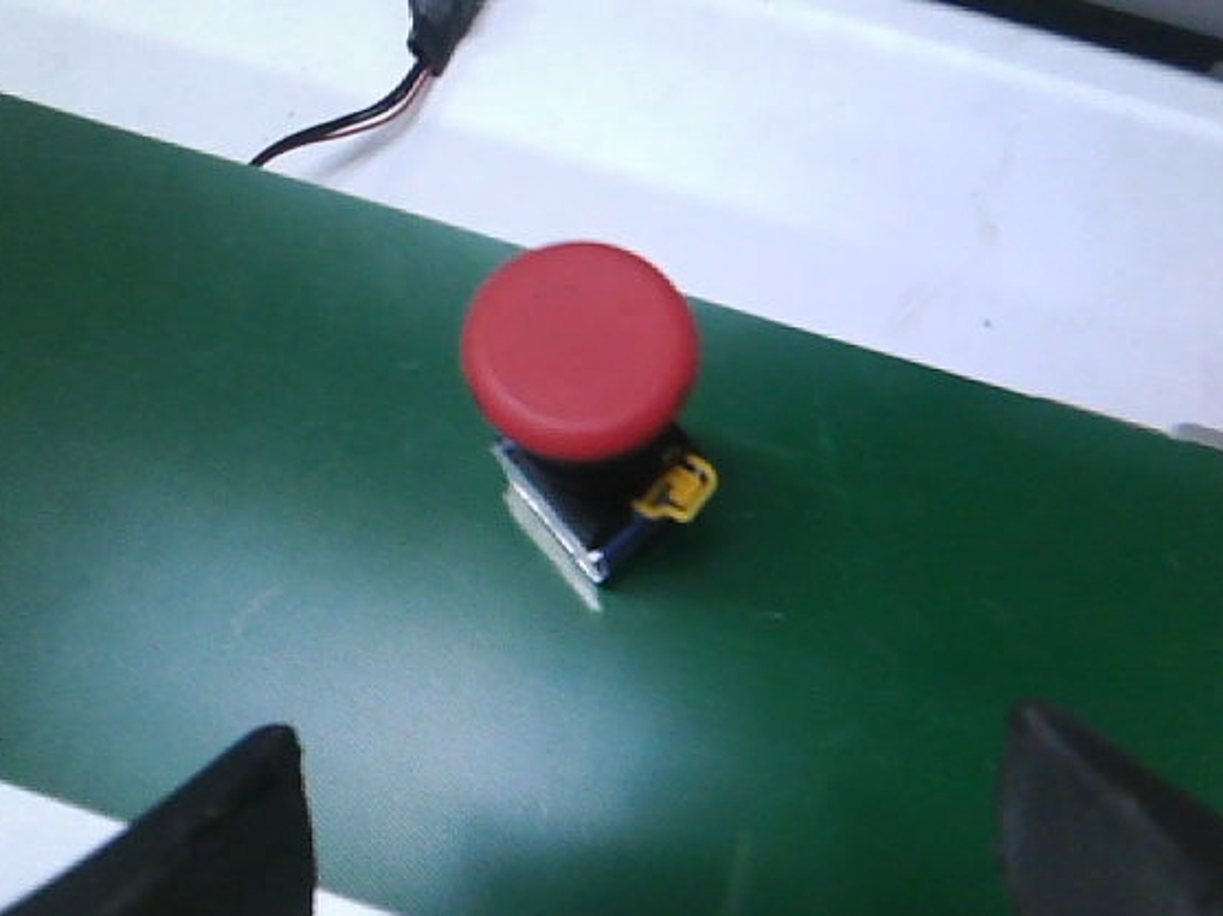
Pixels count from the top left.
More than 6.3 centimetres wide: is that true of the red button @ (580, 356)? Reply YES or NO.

NO

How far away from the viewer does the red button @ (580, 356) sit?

16.2 centimetres

